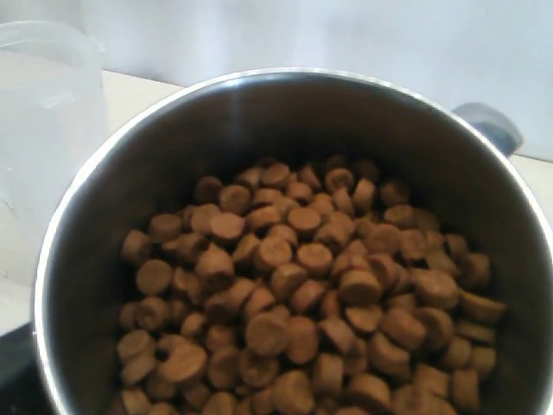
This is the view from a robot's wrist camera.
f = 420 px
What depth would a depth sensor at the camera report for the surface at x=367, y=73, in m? 0.511 metres or so.
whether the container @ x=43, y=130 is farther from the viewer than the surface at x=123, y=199 Yes
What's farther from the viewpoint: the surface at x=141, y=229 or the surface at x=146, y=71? It's the surface at x=146, y=71.
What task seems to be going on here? Possibly scooping or pouring the pieces
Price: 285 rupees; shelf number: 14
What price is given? 285 rupees
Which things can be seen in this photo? A shiny metal pot of small brown pieces, a clear plastic container, a pale surface and a whitish background.
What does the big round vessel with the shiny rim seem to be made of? It seems to be made of metal, probably stainless steel.
